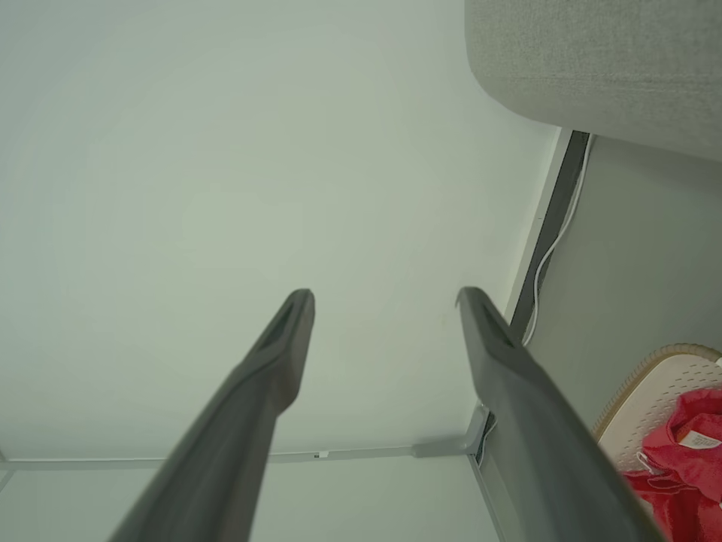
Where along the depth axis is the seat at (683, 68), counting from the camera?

Estimated at 141 millimetres.

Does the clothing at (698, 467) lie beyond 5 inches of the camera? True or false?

True

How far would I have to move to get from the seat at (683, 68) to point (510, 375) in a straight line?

About 158 millimetres apart.

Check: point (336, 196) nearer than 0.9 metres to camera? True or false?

True

